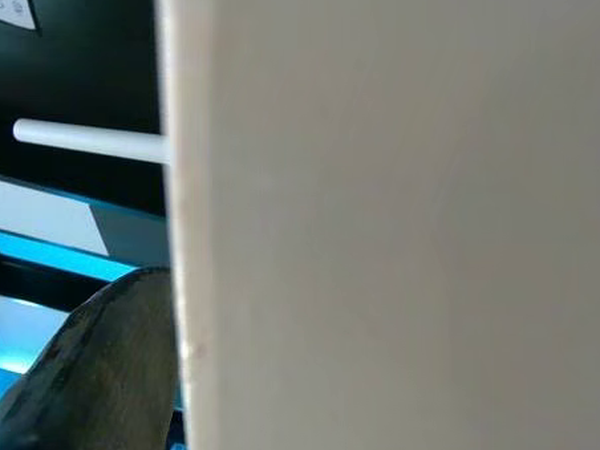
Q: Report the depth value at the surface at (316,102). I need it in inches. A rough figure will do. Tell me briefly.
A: The distance between the lens and the surface at (316,102) is 2in.
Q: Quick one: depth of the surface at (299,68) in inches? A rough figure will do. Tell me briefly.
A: From the viewpoint of this photo, the surface at (299,68) is 2in away.
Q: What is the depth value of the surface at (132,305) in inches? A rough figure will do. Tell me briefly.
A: The z-distance from the camera to the surface at (132,305) is 3in.
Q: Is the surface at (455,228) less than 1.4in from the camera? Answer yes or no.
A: no
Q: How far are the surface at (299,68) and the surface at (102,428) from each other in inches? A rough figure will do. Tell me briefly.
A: The actual distance between the surface at (299,68) and the surface at (102,428) is close to 2in.
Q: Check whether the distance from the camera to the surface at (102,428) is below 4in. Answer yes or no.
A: yes
